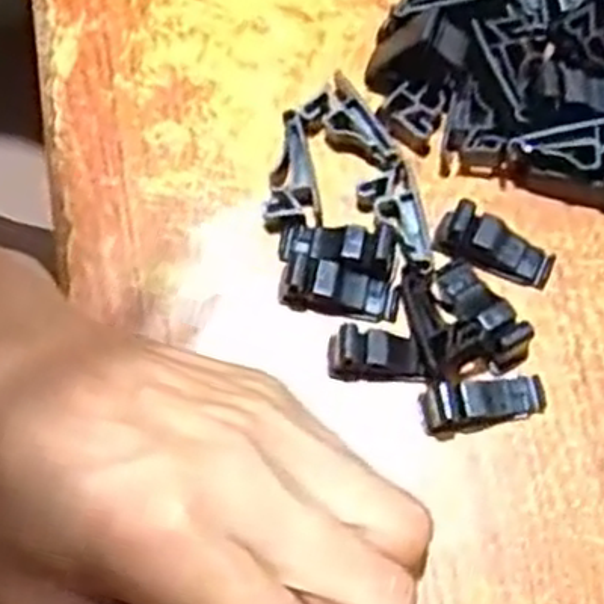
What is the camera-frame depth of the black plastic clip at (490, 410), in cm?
23.4
